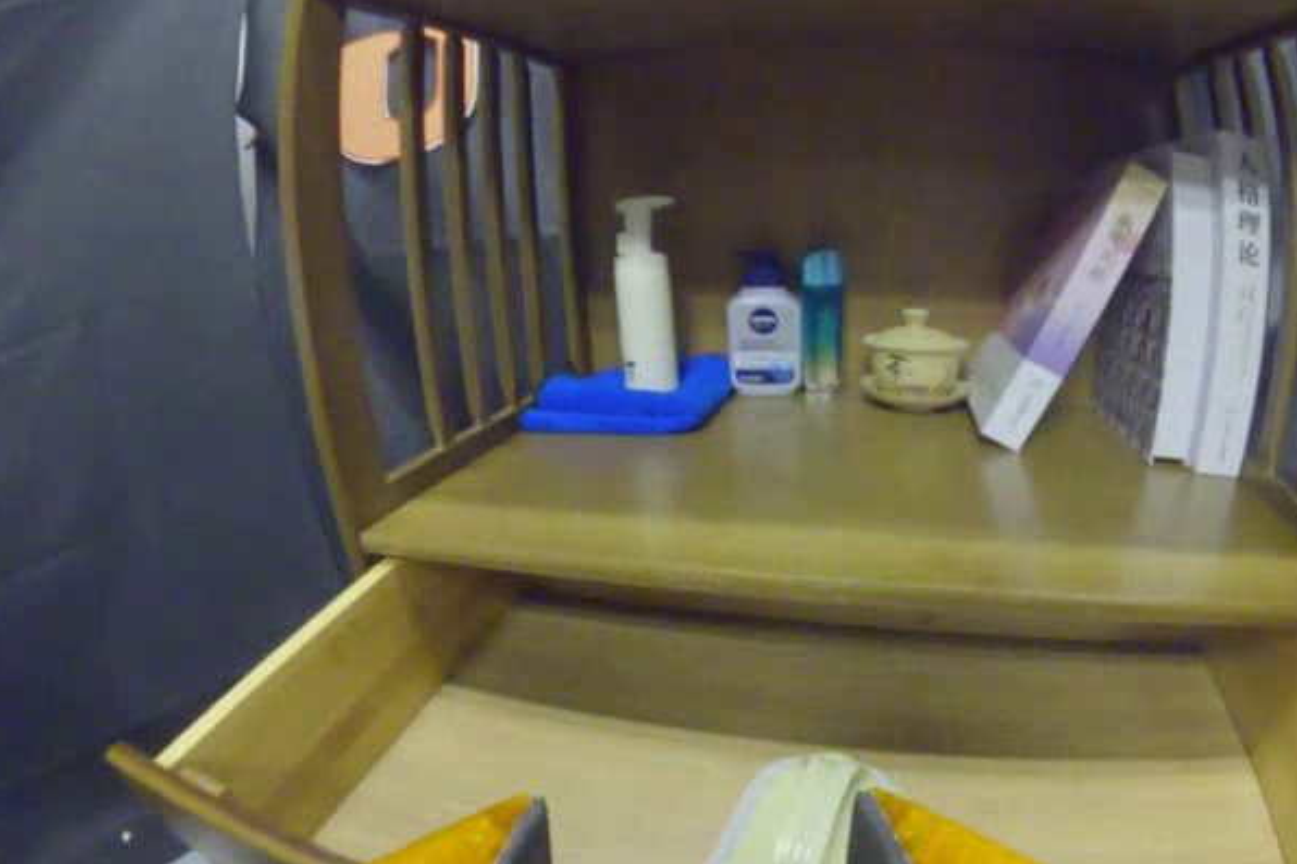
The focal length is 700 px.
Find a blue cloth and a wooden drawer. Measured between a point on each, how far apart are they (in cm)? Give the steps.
Blue cloth: at (593, 405), depth ≈ 51.0 cm
Wooden drawer: at (1193, 771), depth ≈ 29.6 cm
Gap in the image plane ≈ 44.0 cm
Depth gap = 51.0 - 29.6 = 21.4 cm
Straight-line distance = √(gap in the image plane² + depth gap²) = √(44.0² + 21.4²) = 48.9 cm
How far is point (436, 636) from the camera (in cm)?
40.0
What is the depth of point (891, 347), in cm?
50.1
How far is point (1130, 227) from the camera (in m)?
0.346
